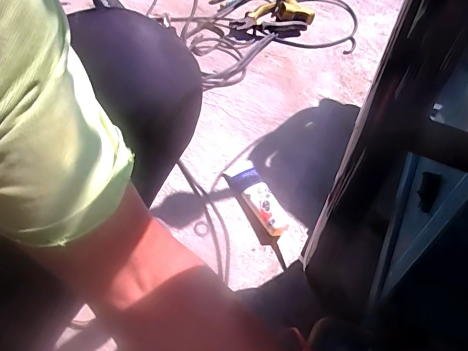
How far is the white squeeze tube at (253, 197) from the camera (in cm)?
74.7
